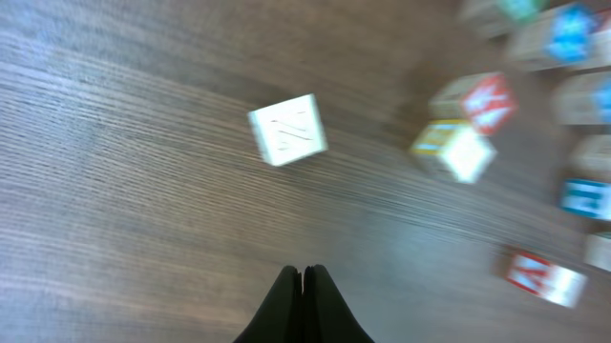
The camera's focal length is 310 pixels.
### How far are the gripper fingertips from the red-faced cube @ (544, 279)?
255 millimeters

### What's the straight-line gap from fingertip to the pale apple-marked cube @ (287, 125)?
92 millimeters

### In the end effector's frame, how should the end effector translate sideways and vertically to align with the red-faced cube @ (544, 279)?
194 millimeters right, 117 millimeters down

